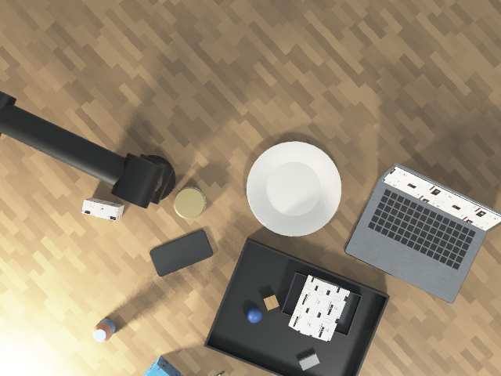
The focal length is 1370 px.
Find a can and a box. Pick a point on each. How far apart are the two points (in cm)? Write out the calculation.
Can: pixel (189, 203), depth ≈ 357.6 cm
Box: pixel (318, 308), depth ≈ 351.8 cm
Offset across the image ≈ 43.0 cm
Depth offset = 357.6 − 351.8 = 5.8 cm
Total distance = √(offset across the image² + depth offset²) = √(43.0² + 5.8²) = 43.4 cm
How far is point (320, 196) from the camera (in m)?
3.606
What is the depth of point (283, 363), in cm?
361.7
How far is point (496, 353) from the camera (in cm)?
361.9
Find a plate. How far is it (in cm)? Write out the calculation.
Location: (293, 189)
Edges: (246, 189), (340, 189)
Apparent size = 340 − 246 = 94 px
Real size ≈ 24.7 cm
Depth = focal length × real size ÷ apparent size = 1370 × 24.7 ÷ 94 = 360.0 cm
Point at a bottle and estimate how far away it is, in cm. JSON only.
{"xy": [103, 330], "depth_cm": 347.1}
